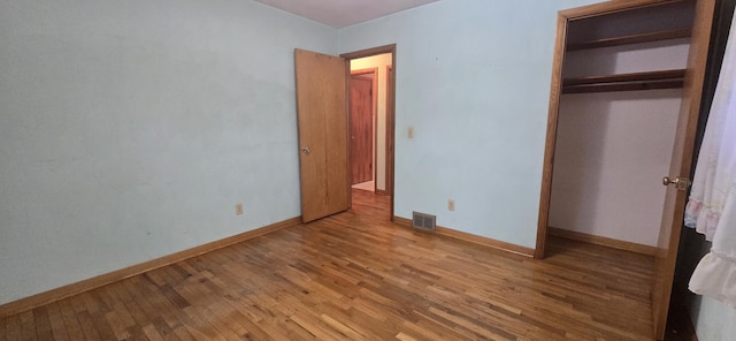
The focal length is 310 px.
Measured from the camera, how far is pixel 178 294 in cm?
209

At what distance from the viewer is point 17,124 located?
5.92 ft

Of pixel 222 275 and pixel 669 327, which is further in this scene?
pixel 222 275

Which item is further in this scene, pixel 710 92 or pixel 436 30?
pixel 436 30

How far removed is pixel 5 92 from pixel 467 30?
3192mm

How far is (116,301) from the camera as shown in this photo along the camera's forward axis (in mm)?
2012

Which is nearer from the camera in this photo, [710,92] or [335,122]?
[710,92]

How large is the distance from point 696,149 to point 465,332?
1.58 m

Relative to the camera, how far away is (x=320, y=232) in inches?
128

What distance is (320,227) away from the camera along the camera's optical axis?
11.1ft

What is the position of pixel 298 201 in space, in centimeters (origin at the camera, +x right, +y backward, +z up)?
(-79, -350, -35)

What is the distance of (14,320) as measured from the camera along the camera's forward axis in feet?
5.96

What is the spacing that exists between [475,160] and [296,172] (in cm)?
190

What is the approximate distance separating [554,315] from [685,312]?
2.51ft

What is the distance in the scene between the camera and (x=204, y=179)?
2.68 m

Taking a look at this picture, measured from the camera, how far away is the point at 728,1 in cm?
156

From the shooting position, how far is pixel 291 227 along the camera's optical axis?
3.38 metres

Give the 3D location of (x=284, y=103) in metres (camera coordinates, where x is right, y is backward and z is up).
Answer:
(-0.87, -3.21, 0.70)

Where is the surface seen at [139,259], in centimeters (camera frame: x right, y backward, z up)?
(-175, -237, -68)

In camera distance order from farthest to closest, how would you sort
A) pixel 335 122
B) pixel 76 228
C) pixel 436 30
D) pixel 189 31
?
pixel 335 122 > pixel 436 30 > pixel 189 31 > pixel 76 228

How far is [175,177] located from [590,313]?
10.1 feet

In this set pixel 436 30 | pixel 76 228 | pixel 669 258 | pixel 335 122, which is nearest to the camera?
pixel 669 258

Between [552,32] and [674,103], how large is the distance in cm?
117
